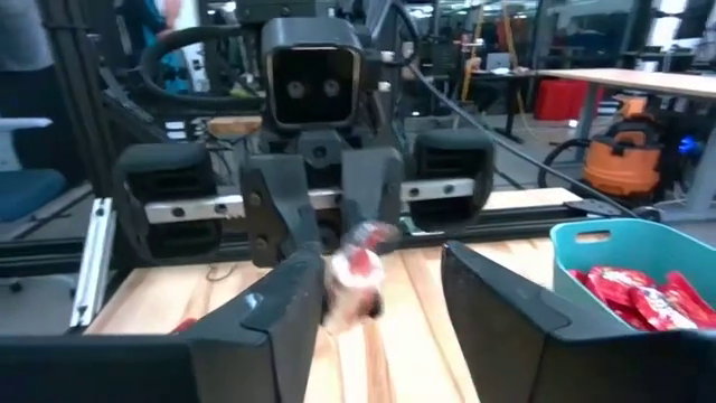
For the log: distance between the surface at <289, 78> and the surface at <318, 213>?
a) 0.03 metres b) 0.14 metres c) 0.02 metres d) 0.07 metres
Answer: d)
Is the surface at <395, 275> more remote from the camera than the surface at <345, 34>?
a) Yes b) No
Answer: a)
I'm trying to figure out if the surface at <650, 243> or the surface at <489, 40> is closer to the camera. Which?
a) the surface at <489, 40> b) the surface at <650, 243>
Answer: b)
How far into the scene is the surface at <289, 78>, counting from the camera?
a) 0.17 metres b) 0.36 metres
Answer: a)
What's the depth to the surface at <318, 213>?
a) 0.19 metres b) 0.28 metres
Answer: a)
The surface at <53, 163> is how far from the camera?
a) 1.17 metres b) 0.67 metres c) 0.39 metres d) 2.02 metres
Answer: d)
